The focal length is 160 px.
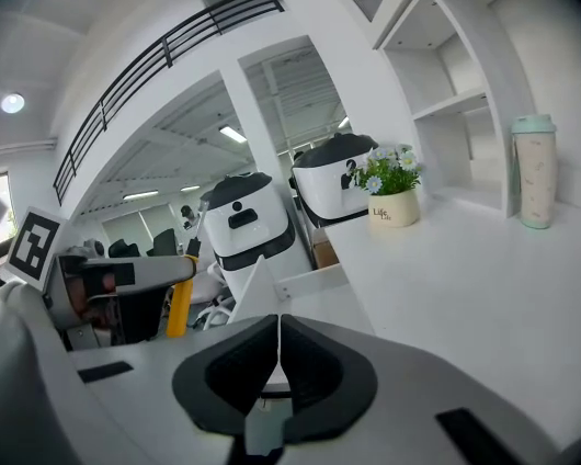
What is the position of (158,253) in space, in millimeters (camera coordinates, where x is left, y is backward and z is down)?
(1408, -1469, 220)

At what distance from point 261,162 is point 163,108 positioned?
4.600 ft

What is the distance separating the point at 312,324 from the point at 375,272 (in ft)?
0.670

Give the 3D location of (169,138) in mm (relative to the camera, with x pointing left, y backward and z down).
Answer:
(2044, -2235, -1634)

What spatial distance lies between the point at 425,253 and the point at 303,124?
460.4cm

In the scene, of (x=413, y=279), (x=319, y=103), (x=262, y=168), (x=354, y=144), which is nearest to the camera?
(x=413, y=279)

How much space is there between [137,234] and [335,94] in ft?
21.493

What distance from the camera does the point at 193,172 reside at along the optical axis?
3842 millimetres

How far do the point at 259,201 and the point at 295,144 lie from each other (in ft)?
12.777

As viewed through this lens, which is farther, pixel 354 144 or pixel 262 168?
pixel 262 168

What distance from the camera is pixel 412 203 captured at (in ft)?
1.071

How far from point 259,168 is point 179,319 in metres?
1.561

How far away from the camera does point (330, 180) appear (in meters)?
0.816

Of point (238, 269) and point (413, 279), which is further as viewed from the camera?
point (238, 269)

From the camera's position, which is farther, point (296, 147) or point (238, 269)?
point (296, 147)

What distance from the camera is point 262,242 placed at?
3.041 feet

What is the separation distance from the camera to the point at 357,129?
4.106 feet

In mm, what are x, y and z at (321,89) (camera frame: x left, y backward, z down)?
(-674, -2822, -2946)

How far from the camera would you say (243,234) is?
904 mm

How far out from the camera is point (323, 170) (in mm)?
810

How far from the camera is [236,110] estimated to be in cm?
137.7

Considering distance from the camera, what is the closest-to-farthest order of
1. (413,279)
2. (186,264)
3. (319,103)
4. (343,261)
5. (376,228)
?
(186,264)
(413,279)
(343,261)
(376,228)
(319,103)

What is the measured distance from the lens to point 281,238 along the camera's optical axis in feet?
3.185
